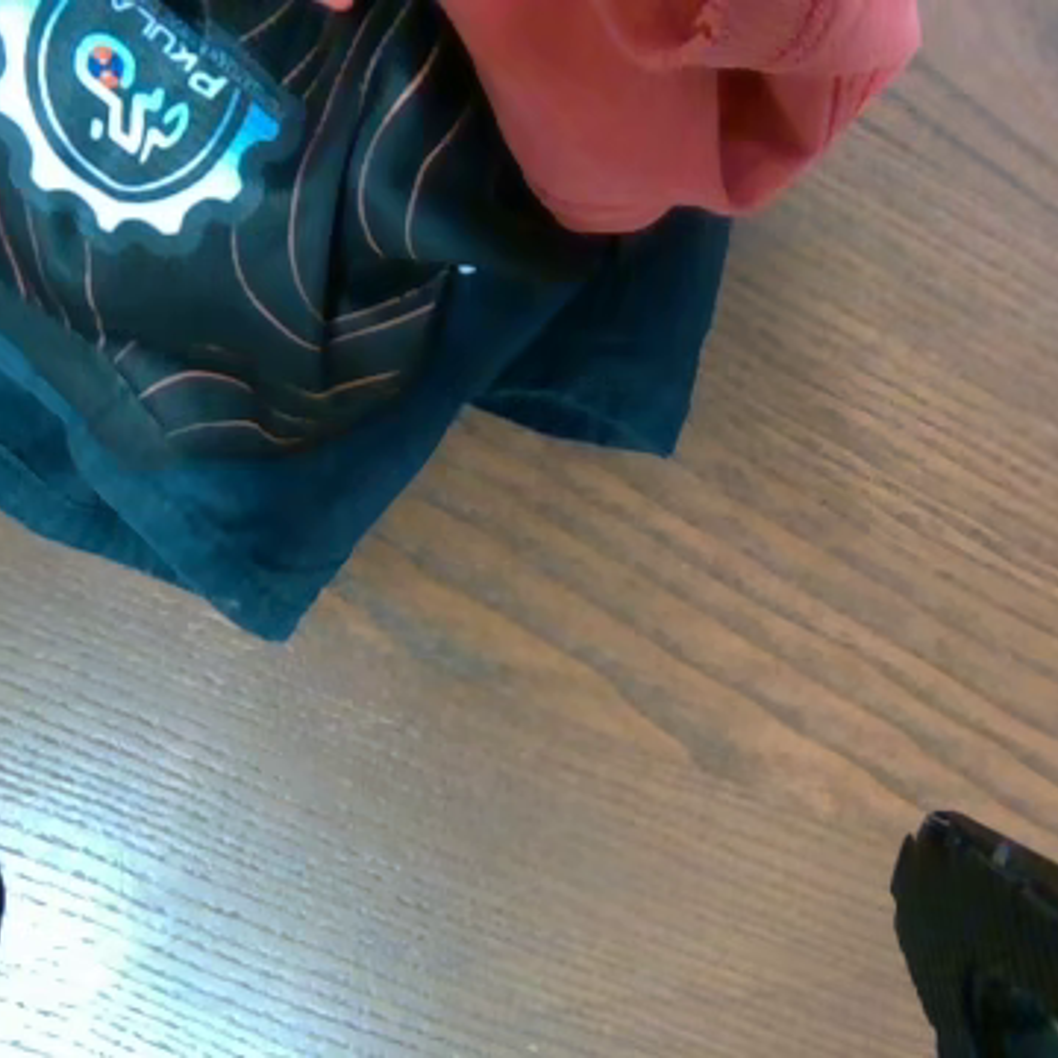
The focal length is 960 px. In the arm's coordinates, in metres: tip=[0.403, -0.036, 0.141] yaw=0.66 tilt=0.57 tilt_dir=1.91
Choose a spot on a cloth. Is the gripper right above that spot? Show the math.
Cloth: at (568, 351)
Spot straight below the gripper: (332, 708)
Offset right in the picture ≈ 0.052 m
Offset up in the picture ≈ 0.087 m
Picture right, in the arm's axes = (cos(yaw), sin(yaw)) = (cos(0.66), sin(0.66)) = (0.790, 0.613)
Picture up, in the arm's axes = (-sin(yaw), cos(yaw)) = (-0.613, 0.790)
Move = offset right * picture right + offset up * picture up = 0.052 * (0.790, 0.613) + 0.087 * (-0.613, 0.790) = (-0.012, 0.101) m
Goal = tip + move = (0.403, -0.036) + (-0.012, 0.101) = (0.391, 0.065) m
Length of the move = sqrt((-0.012)^2 + 0.101^2) = 0.102 m
Lined up (within 0.02 m)? 0.102 >= 0.02, so no
